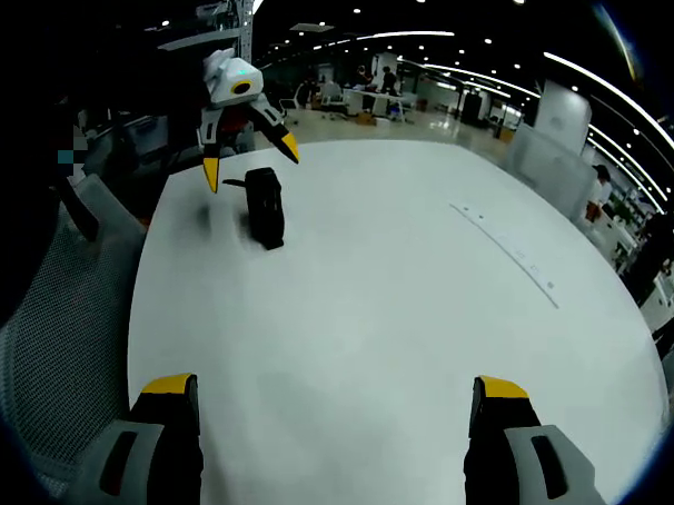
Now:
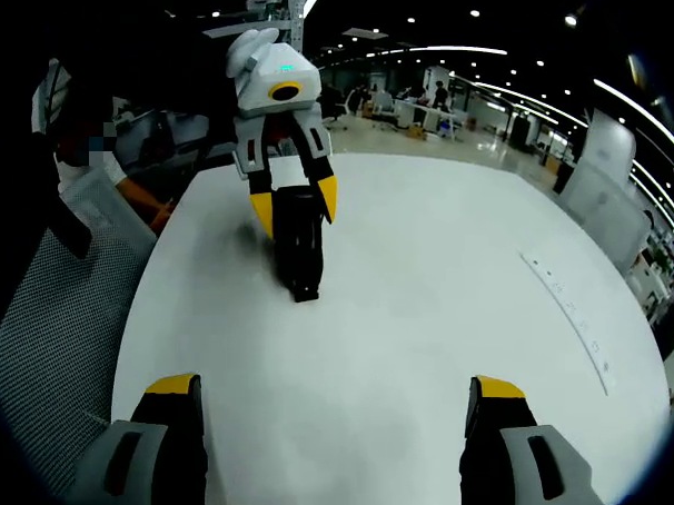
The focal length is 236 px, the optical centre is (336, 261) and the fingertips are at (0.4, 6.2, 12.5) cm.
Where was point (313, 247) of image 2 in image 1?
[275, 209]
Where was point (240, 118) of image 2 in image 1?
[208, 109]
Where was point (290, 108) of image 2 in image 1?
[247, 100]
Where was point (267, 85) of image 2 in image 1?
[230, 84]
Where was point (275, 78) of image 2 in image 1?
[235, 79]
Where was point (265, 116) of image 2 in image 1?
[225, 107]
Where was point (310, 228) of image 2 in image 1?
[273, 194]
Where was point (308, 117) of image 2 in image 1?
[261, 102]
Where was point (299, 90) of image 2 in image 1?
[251, 86]
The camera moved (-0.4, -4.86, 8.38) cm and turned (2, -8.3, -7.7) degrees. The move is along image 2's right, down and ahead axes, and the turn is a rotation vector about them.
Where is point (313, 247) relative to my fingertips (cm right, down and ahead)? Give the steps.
Match in image 1: (275, 209)
Lens distortion: too large to triangulate
Estimated depth ~ 21.5 cm
Right of the camera = (x - centre x) * depth / focal length = (313 - 336) * 21.5 / 236 = -2.1 cm
Down from the camera = (y - centre y) * depth / focal length = (247 - 261) * 21.5 / 236 = -1.3 cm
From the fingertips = (right, down, depth) - fingertips = (-2.1, -1.3, 21.5) - (0.4, 6.2, 12.5) = (-2.5, -7.5, 9.0) cm
Between the fingers? no
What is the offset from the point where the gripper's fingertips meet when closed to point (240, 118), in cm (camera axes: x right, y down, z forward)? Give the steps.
Match in image 1: (208, 109)
Lens distortion: too large to triangulate
Estimated depth ~ 18.7 cm
Right of the camera ~ -9.4 cm
Down from the camera ~ -14.1 cm
From the fingertips = (right, down, depth) - fingertips = (-9.4, -14.1, 18.7) - (0.4, 6.2, 12.5) = (-9.8, -20.3, 6.2) cm
Between the fingers? no
